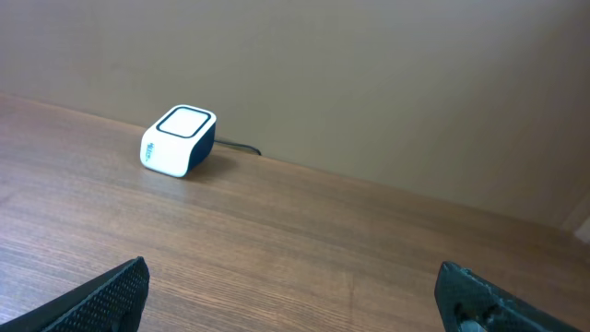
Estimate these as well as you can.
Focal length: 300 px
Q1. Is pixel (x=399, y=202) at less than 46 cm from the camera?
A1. no

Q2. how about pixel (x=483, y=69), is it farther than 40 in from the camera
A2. no

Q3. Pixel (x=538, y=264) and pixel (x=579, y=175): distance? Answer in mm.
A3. Around 225 mm, point to point.

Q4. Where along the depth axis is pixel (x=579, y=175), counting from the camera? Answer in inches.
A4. Pixel (x=579, y=175) sits about 22.7 in away.

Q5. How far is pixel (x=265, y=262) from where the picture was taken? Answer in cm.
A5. The camera is 36.6 cm from pixel (x=265, y=262).

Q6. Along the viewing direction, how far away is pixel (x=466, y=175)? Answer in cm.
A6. Maybe 60.8 cm.

